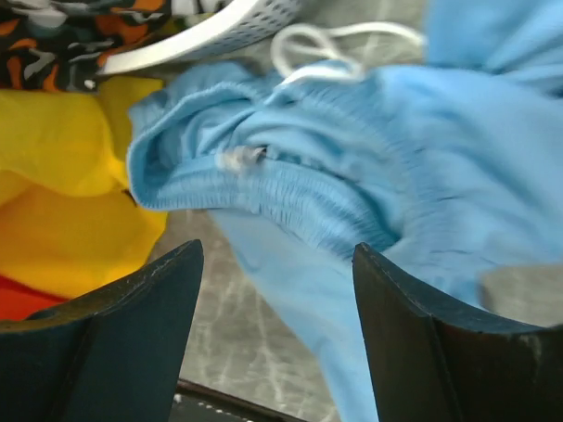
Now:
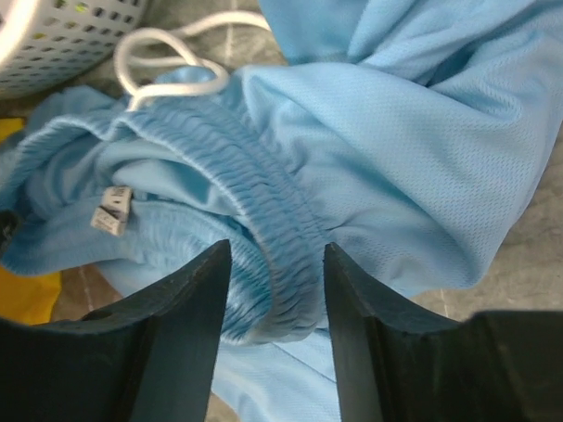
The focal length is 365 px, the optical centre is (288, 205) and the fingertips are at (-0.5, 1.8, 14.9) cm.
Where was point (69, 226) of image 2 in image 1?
[195, 175]
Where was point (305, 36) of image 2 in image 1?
[453, 48]
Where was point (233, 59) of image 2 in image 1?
[371, 59]
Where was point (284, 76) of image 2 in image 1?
[428, 76]
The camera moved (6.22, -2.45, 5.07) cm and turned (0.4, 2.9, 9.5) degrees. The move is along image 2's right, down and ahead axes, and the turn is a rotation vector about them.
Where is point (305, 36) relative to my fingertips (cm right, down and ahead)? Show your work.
In image 1: (453, 48)
Lens distortion: small
Without the rotation = (453, 48) rotated by (-0.4, -2.9, -9.5) degrees = (404, 31)
Parallax in x = 404 - 305 = 99 px
Pixels from centre = 404 - 288 = 116 px
Depth = (focal length * move right - pixels from centre * move ahead) / parallax = (365 * 6.22 - 116 * 5.07) / 99 = (2270.3 - 588.12) / 99 = 1682.18 / 99 = 17.0 cm
Right of the camera = (x - centre x) * depth / focal length = (305 - 288) * 17.0 / 365 = 0.8 cm
Down from the camera = (y - centre y) * depth / focal length = (36 - 205) * 17.0 / 365 = -7.9 cm
From the fingertips = (right, down, depth) - fingertips = (0.8, -7.9, 17.0) - (-0.5, 1.8, 14.9) = (1.3, -9.7, 2.1) cm
If I closed now, would that point be between the fingertips? no
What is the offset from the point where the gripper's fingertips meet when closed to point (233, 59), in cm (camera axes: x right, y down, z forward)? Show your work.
In image 1: (371, 59)
Lens distortion: small
Without the rotation = (371, 59) rotated by (-0.4, -2.9, -9.5) degrees = (327, 53)
Parallax in x = 327 - 233 = 94 px
Pixels from centre = 327 - 288 = 39 px
Depth = (focal length * move right - pixels from centre * move ahead) / parallax = (365 * 6.22 - 39 * 5.07) / 94 = (2270.3 - 197.73) / 94 = 2072.57 / 94 = 22.0 cm
Right of the camera = (x - centre x) * depth / focal length = (233 - 288) * 22.0 / 365 = -3.3 cm
Down from the camera = (y - centre y) * depth / focal length = (59 - 205) * 22.0 / 365 = -8.8 cm
From the fingertips = (right, down, depth) - fingertips = (-3.3, -8.8, 22.0) - (-0.5, 1.8, 14.9) = (-2.8, -10.6, 7.1) cm
If I closed now, would that point be between the fingertips? no
